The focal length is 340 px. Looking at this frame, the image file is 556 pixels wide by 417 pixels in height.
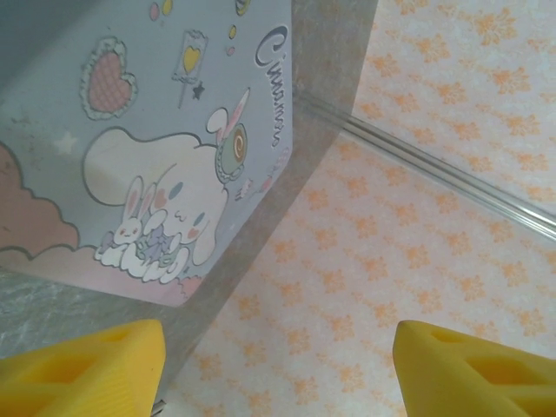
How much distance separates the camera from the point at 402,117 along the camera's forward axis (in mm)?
715

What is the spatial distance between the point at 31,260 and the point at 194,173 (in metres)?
0.064

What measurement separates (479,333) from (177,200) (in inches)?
29.30

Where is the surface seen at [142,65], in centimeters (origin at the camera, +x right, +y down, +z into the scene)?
(-3.3, -3.6, 8.5)

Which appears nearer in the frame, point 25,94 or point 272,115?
point 25,94

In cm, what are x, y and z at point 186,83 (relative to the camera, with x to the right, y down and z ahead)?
(-2.7, -3.8, 10.3)

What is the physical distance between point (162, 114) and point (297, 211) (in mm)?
684

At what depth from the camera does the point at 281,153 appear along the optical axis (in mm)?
219

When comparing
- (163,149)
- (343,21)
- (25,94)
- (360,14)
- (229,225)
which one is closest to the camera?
(25,94)

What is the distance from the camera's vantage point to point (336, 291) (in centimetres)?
72.2

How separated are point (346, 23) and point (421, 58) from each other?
0.685 ft

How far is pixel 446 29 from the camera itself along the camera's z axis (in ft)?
1.619

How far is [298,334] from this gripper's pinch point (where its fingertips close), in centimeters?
64.9

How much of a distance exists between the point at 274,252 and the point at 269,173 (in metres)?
0.547

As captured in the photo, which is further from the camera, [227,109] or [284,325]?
[284,325]

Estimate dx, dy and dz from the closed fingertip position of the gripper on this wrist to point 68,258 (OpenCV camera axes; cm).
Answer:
(-6.1, -2.0, 0.6)

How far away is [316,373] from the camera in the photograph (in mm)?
677

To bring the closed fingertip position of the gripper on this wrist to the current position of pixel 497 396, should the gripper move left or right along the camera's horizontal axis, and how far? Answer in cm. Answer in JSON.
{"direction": "right", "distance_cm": 3.6}

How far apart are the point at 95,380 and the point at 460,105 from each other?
68.5 centimetres

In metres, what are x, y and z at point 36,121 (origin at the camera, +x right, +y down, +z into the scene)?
(-0.049, -0.018, 0.069)

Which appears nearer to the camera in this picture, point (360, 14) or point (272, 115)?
point (272, 115)

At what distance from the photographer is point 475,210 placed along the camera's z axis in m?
0.747

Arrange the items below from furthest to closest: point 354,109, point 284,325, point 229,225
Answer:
1. point 354,109
2. point 284,325
3. point 229,225

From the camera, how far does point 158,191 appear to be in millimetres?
122

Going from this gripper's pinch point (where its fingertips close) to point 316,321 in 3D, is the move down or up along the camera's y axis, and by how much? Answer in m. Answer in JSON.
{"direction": "down", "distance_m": 0.198}

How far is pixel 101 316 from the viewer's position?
0.284m

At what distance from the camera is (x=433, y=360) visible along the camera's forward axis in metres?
0.072
